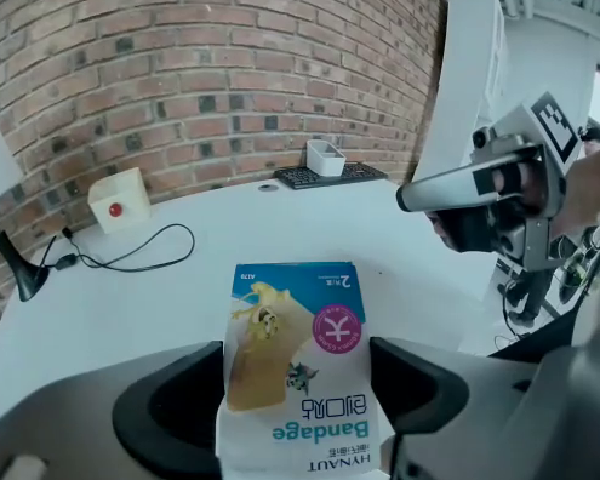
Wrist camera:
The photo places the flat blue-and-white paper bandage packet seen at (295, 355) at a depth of 91 mm.
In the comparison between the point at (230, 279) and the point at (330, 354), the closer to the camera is the point at (330, 354).
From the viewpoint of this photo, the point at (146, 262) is 252 mm away.
